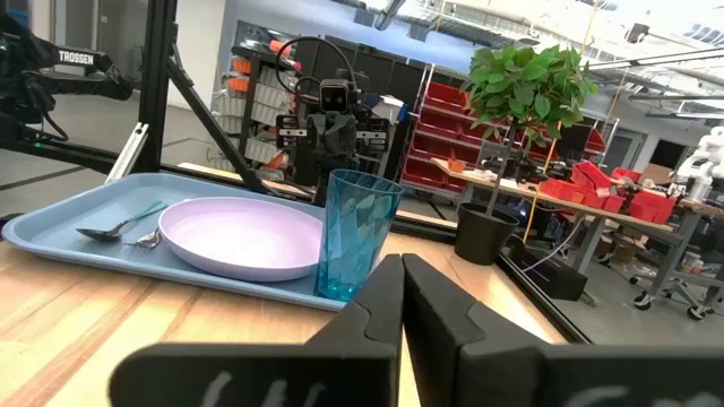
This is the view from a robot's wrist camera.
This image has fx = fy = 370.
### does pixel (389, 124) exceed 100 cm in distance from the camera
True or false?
False

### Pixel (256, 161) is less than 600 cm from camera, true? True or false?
True

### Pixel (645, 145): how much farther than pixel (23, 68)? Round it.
Pixel (645, 145) is 423 cm farther back.

